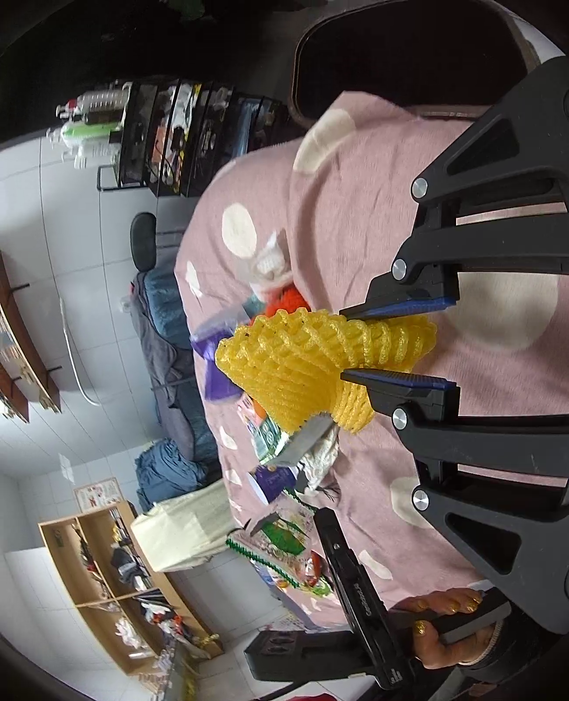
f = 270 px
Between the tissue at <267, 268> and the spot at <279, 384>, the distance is 171 mm.
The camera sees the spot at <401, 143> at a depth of 129 mm.
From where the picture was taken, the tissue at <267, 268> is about 263 mm away.
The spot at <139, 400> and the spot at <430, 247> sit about 2496 mm from each other.
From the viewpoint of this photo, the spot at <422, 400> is 69 mm away.
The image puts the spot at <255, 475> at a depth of 369 mm.
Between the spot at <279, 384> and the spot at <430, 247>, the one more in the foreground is the spot at <430, 247>.
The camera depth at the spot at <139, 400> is 2117 mm.
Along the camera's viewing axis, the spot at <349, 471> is 260 mm out.
